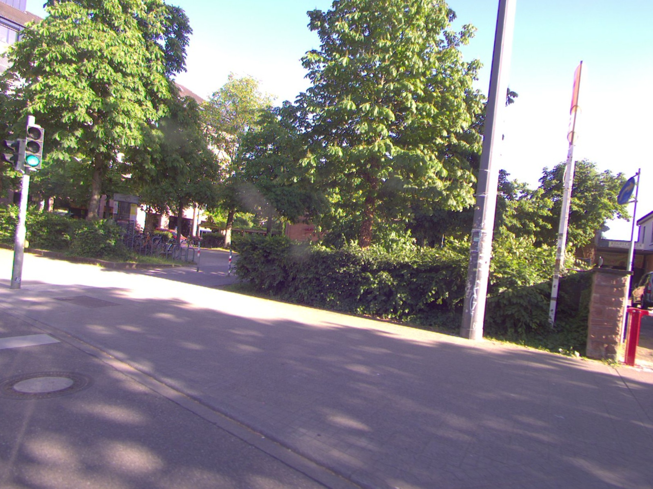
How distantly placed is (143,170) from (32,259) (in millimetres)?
6441

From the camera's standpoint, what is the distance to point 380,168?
10267 mm

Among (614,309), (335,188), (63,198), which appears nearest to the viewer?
(614,309)

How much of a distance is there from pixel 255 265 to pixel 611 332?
8.21 m

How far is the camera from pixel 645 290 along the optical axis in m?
17.9

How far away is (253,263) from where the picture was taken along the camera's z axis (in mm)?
11088

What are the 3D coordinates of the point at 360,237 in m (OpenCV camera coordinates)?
(0.94, -0.17, 11.12)

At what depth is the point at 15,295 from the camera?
8.38 meters

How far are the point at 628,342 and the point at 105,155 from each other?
62.8ft

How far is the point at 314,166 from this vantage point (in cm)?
934

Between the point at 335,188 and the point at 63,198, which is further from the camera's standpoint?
the point at 63,198

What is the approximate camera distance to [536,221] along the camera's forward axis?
1186 inches

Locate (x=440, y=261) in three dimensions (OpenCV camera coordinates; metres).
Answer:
(2.75, 0.40, 9.57)

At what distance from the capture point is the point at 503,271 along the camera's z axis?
817 centimetres

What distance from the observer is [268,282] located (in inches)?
421

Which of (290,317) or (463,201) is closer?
(290,317)

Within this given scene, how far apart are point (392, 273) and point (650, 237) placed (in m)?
38.2

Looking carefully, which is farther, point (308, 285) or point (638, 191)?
point (308, 285)

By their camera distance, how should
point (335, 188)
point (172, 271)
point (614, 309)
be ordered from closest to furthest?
point (614, 309) → point (335, 188) → point (172, 271)

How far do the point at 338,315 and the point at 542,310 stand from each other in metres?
4.66

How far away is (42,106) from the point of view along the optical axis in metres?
13.9

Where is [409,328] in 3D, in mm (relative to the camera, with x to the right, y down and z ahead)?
(1732, 1683, 8245)

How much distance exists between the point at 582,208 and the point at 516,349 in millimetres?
27725
